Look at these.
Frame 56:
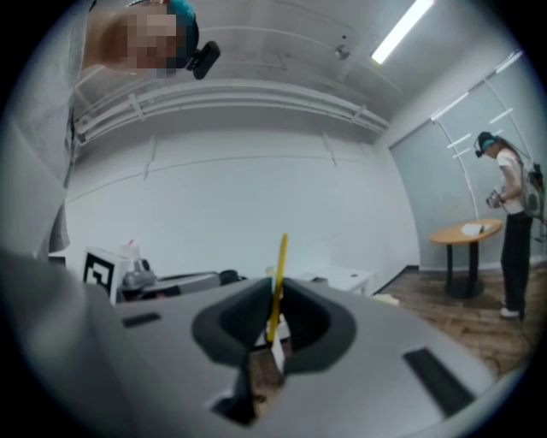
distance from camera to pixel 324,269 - 1.28 meters
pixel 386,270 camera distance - 1.59 meters
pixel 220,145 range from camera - 1.44 meters
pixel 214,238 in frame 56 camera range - 1.18 meters
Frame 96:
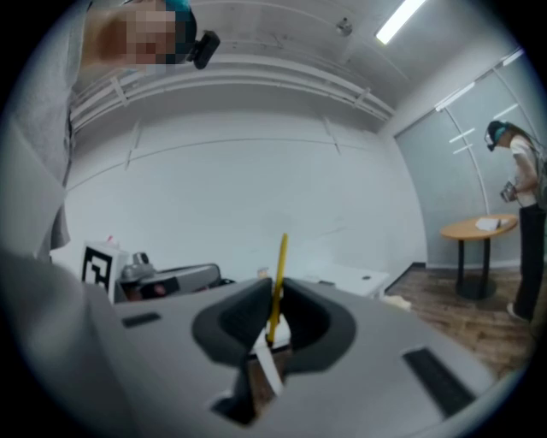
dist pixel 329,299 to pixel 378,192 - 2.15 meters
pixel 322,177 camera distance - 1.36 meters
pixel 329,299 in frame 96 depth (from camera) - 0.07 meters
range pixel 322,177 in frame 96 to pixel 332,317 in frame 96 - 1.48 meters
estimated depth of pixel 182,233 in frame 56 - 1.11 meters
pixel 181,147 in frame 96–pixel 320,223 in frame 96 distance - 1.61 meters
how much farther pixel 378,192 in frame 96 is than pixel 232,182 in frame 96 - 0.47 meters
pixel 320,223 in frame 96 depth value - 1.25 meters
